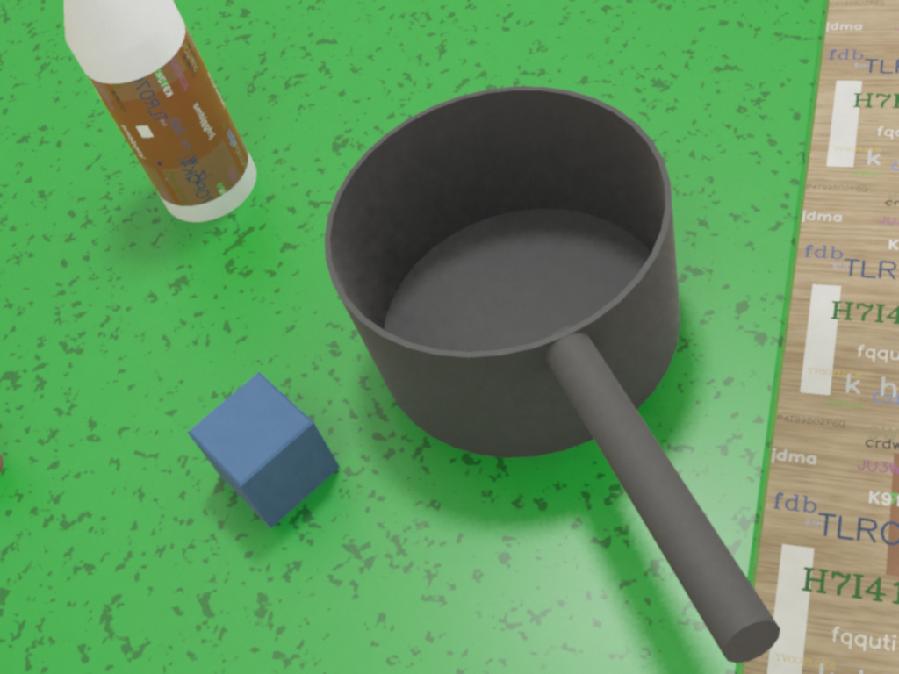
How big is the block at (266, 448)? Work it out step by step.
Actual size ≈ 6.4 cm
Opposite edges: (224, 401), (308, 495)
Size in pixels = sqrt((308 - 224)^2 + (495 - 401)^2) = 126 px
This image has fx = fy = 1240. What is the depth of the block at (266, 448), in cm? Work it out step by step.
Depth = focal length * actual size / size in pixels = 1240 * 6.4 / 126 = 63.0 cm
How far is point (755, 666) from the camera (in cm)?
120.1
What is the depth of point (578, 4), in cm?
81.4
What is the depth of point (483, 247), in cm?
70.6
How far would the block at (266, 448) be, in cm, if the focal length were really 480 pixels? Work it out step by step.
Depth = focal length * actual size / size in pixels = 480 * 6.4 / 126 = 24.4 cm
